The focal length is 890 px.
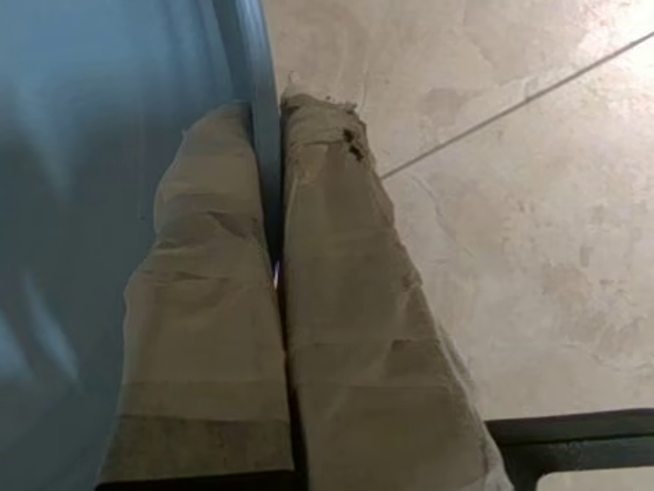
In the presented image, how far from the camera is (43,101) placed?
150 mm

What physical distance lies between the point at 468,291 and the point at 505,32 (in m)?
0.212

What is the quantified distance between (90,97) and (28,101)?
0.042 feet

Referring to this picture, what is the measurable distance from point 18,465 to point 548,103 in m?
0.625

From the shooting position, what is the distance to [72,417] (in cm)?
16.6

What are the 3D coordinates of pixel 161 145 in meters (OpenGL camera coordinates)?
(-0.028, 0.017, -0.147)

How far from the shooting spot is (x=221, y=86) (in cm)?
14.1

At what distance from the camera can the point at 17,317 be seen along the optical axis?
16.5 cm

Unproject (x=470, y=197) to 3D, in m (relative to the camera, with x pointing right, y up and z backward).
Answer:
(0.115, 0.041, -0.747)

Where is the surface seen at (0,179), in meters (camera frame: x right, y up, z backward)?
(-0.061, 0.012, -0.158)

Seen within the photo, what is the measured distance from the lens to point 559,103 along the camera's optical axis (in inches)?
28.58

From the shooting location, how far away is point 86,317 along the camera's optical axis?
0.161 m

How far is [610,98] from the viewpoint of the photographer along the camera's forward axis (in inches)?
28.37

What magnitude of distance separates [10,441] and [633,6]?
2.139 ft

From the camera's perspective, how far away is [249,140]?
12.3 centimetres

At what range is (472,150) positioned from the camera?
741mm

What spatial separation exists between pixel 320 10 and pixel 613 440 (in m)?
0.562
